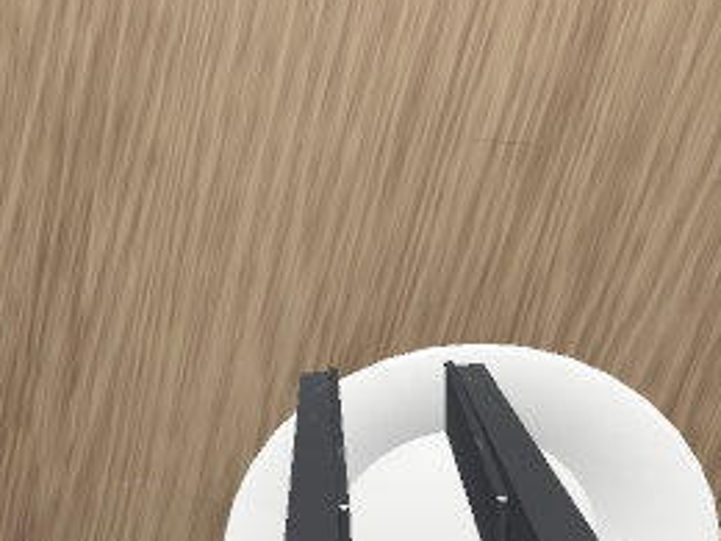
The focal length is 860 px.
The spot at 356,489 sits 27.7 centimeters from the camera.
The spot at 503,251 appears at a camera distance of 25.9 centimeters.
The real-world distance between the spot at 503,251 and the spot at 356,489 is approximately 8.9 centimeters.
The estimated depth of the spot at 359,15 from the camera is 23.5 centimeters.
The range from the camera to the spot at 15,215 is 24.8 centimeters.
